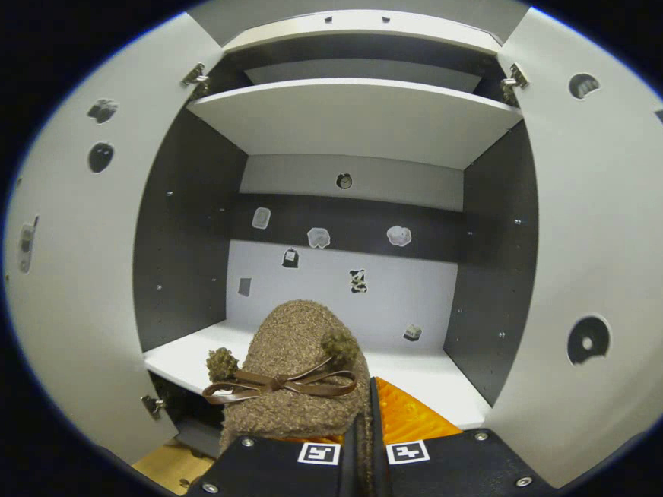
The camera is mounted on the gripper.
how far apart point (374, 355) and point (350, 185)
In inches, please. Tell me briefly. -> The direct distance between point (374, 355) and point (350, 185) works out to 16 in.
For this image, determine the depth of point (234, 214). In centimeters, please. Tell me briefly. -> From the viewpoint of this photo, point (234, 214) is 55 cm away.
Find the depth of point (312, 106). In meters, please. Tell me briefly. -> From where the picture was taken, point (312, 106) is about 0.31 m away.
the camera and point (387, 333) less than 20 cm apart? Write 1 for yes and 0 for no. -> 0
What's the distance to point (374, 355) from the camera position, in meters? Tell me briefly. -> Point (374, 355) appears at a camera distance of 0.44 m.
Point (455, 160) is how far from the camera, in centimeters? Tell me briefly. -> The estimated depth of point (455, 160) from the camera is 43 cm.
